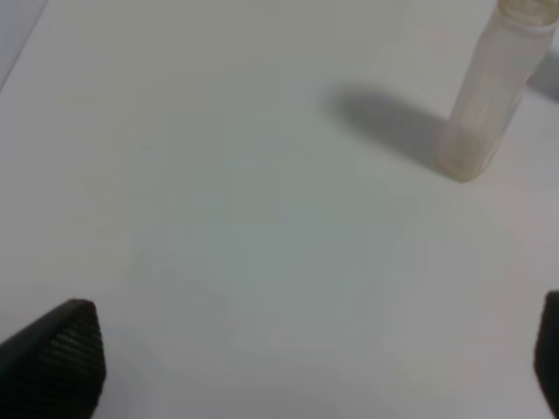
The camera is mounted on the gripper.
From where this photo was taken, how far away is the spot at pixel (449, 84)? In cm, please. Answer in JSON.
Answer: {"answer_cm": 47.3}
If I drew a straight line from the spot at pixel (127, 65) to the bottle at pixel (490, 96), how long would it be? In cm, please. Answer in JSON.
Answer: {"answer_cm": 30.9}
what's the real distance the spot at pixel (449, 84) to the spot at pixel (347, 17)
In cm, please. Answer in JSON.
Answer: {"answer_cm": 13.4}
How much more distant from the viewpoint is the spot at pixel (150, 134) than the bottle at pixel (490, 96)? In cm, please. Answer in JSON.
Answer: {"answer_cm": 7.1}
